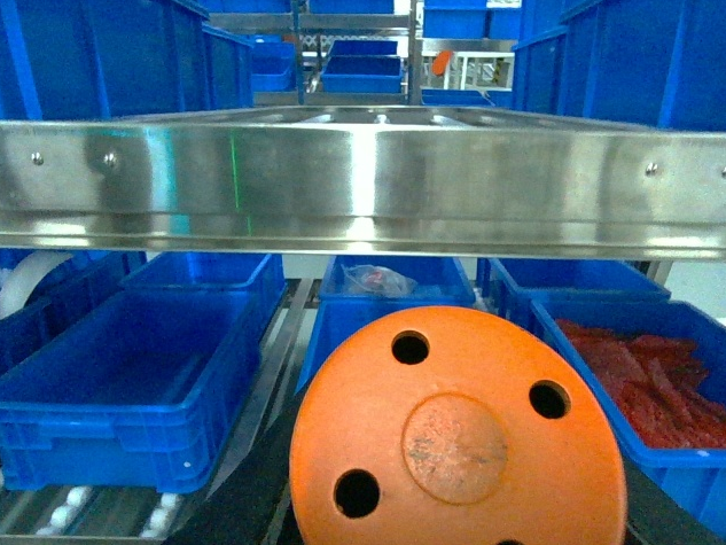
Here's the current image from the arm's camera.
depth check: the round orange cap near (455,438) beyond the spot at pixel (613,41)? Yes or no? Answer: No.
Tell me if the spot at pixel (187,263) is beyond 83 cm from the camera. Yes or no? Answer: Yes.
